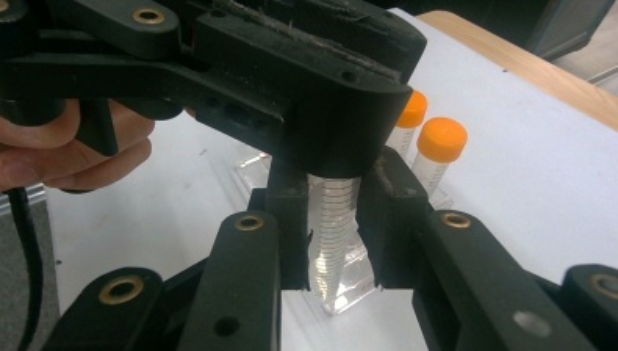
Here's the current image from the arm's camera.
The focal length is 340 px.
**Question:** What depth does the camera see the point at [487, 218] at? [cm]
**Answer:** Its depth is about 27.1 centimeters.

**Question:** From the camera, how far is the point at [107, 262]? [cm]
**Answer:** I'd estimate 24.2 centimeters.

**Question:** Estimate the camera's range to the point at [609, 110]. [cm]
**Answer:** Approximately 39.3 centimeters.

**Question:** What's the z-distance of the point at [271, 290] from the camera? [cm]
**Answer:** 5.4 centimeters.

**Question:** Check if the point at [132, 311] is closer to camera than the point at [600, 55]. True or false?
**Answer:** true

